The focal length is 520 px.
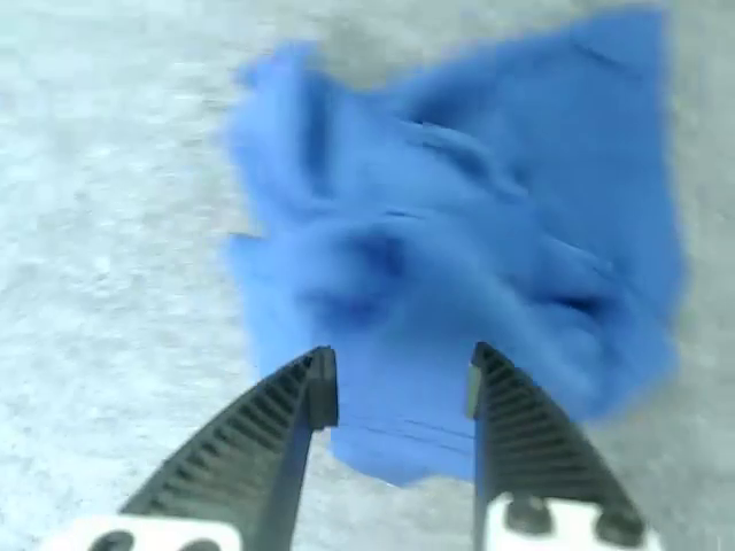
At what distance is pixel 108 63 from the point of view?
0.194 m

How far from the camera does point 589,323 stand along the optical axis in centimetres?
19.2

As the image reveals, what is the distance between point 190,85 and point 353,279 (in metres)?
0.096

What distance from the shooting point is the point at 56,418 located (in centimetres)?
22.6

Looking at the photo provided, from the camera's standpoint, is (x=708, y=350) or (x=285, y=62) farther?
(x=708, y=350)

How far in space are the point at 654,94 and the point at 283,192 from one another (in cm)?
13.9

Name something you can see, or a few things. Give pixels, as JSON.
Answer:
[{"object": "crumpled blue shirt", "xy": [459, 254]}]

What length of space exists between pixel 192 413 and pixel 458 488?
0.122 metres

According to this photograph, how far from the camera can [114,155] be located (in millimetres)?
201

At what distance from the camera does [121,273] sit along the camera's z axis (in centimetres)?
21.2

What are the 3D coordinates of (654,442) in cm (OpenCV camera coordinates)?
(12.5, 7.2, 22.6)

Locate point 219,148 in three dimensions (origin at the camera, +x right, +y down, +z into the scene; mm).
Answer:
(-56, -49, 201)

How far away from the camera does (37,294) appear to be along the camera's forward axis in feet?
0.702

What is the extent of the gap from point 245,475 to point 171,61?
16.4 centimetres

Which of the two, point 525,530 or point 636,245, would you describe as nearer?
point 525,530

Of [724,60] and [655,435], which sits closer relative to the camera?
[724,60]

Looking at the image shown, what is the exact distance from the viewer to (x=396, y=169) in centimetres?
18.6

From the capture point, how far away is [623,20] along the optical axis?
181 mm
